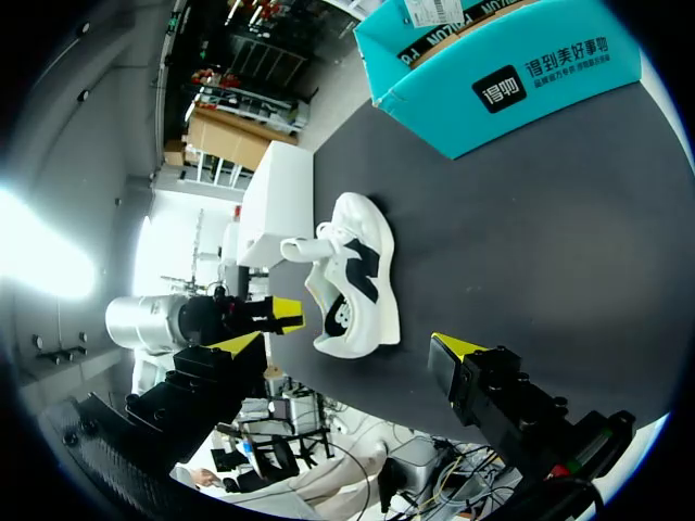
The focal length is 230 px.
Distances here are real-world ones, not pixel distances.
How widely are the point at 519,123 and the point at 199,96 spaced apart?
3.765 meters

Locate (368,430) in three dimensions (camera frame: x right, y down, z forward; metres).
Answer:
(0.142, 1.273, 1.319)

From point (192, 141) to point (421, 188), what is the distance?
12.740 feet

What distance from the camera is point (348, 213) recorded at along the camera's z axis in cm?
39.2

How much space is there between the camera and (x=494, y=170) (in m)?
0.241

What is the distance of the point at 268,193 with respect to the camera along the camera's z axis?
0.551 meters

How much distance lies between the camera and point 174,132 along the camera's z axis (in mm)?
3301

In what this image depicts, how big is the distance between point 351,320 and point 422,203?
0.207m

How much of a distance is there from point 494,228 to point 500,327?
12.0 centimetres

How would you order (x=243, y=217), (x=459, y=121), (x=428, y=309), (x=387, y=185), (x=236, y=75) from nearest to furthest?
(x=459, y=121) < (x=428, y=309) < (x=387, y=185) < (x=243, y=217) < (x=236, y=75)

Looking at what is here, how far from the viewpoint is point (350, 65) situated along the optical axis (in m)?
2.239

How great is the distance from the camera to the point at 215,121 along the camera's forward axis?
8.133ft

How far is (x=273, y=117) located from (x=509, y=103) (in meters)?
3.593

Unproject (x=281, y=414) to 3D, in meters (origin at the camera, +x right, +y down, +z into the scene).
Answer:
(-0.593, 1.394, 1.614)

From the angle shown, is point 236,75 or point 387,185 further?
point 236,75

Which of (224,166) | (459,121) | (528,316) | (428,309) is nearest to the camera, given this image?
(528,316)

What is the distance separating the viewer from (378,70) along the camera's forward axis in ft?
0.788

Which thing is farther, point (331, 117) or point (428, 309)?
point (331, 117)

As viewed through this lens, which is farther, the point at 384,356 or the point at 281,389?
the point at 281,389

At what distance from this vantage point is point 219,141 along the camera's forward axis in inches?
110.97

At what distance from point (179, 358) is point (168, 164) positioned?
591.0 cm

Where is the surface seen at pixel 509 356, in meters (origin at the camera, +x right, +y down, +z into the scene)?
(0.059, 0.037, 0.063)

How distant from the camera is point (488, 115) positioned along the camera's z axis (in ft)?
0.651
